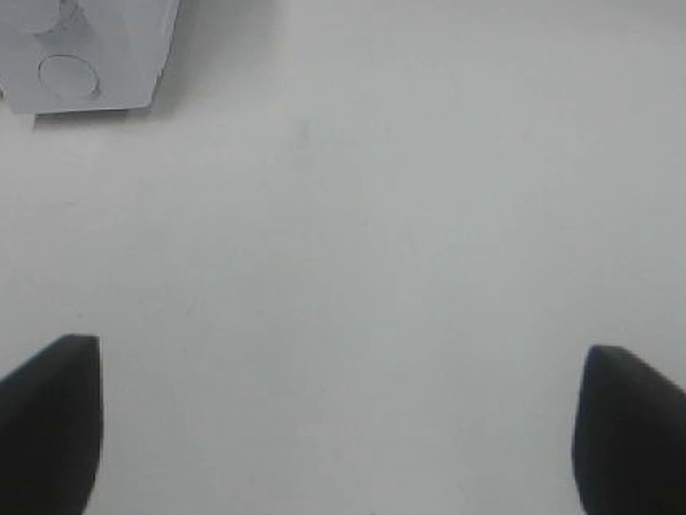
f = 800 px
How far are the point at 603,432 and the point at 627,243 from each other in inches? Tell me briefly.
13.7 inches or so.

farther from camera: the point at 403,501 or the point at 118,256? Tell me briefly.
That's the point at 118,256.

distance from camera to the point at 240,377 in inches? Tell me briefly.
Approximately 16.0 inches.

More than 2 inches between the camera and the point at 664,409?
yes

